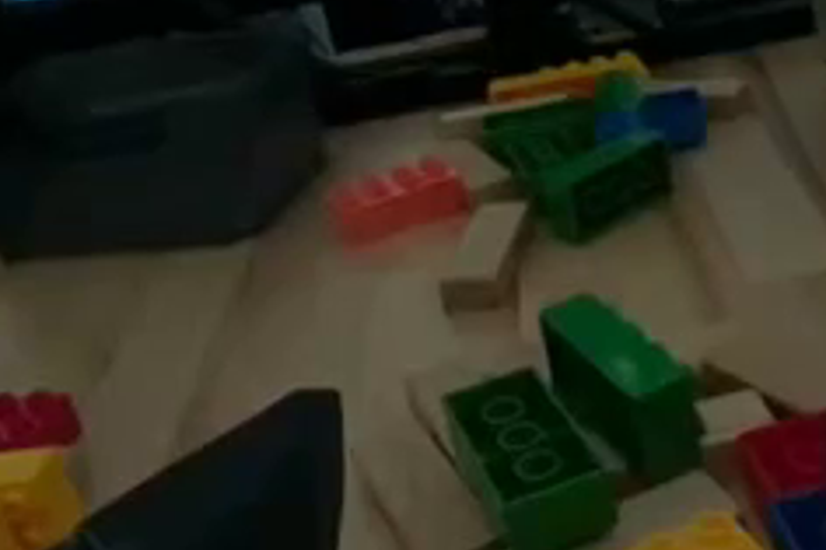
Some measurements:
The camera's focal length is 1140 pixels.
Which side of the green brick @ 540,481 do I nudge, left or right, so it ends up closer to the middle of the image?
Right

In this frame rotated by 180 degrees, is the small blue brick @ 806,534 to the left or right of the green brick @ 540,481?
Left

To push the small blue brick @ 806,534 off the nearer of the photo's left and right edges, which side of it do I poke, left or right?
Left

